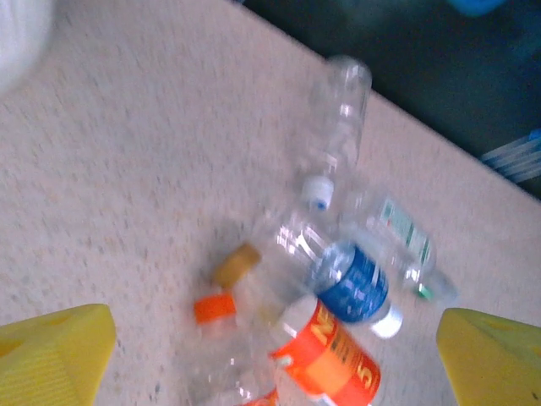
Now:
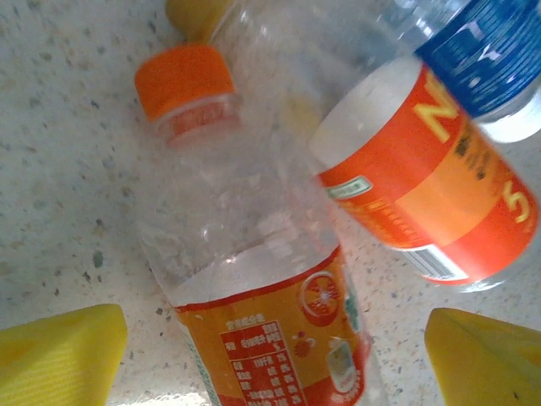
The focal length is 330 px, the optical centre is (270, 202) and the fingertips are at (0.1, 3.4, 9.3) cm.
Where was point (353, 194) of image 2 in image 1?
[286, 364]
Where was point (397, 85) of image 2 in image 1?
[305, 313]
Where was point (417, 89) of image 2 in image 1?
[314, 315]
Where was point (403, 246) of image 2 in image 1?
[311, 393]
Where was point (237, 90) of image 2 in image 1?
[236, 310]
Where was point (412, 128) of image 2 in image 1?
[309, 335]
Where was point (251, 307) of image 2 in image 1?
out of view
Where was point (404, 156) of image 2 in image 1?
[307, 348]
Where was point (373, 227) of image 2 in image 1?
[297, 383]
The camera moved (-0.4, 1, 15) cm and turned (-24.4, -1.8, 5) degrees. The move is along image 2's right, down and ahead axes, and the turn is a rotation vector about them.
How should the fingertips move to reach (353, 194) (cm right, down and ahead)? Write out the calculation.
Same point in image 1: (286, 364)
Lens distortion: small
With the camera's turn undone = (286, 364) rotated by (24.4, 1.8, -5) degrees = (301, 210)
Disparity in x = 301 - 353 = -52 px
Pixels from centre = 301 - 270 = 31 px
Depth = (focal length * move right - pixels from centre * move ahead) / disparity = (330 * (-0.4) - 31 * 15) / (-52) = (-132 - 465) / (-52) = -597 / (-52) = 11.5 cm
Right of the camera = (x - centre x) * depth / focal length = (353 - 270) * 11.5 / 330 = 2.9 cm
Down from the camera = (y - centre y) * depth / focal length = (194 - 202) * 11.5 / 330 = -0.3 cm
From the fingertips = (right, down, depth) - fingertips = (2.9, -0.3, 11.5) - (0.1, 3.4, 9.3) = (2.8, -3.7, 2.2) cm
If I closed now, would that point be between the fingertips? no
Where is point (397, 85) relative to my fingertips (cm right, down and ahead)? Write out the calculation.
Same point in image 1: (305, 313)
Lens distortion: small
With the camera's turn undone = (305, 313) rotated by (24.4, 1.8, -5) degrees = (317, 165)
Disparity in x = 317 - 397 = -80 px
Pixels from centre = 317 - 270 = 47 px
Depth = (focal length * move right - pixels from centre * move ahead) / disparity = (330 * (-0.4) - 47 * 15) / (-80) = (-132 - 705) / (-80) = -837 / (-80) = 10.5 cm
Right of the camera = (x - centre x) * depth / focal length = (397 - 270) * 10.5 / 330 = 4.0 cm
Down from the camera = (y - centre y) * depth / focal length = (85 - 202) * 10.5 / 330 = -3.7 cm
From the fingertips = (right, down, depth) - fingertips = (4.0, -3.7, 10.5) - (0.1, 3.4, 9.3) = (3.9, -7.1, 1.2) cm
If I closed now, would that point be between the fingertips? no
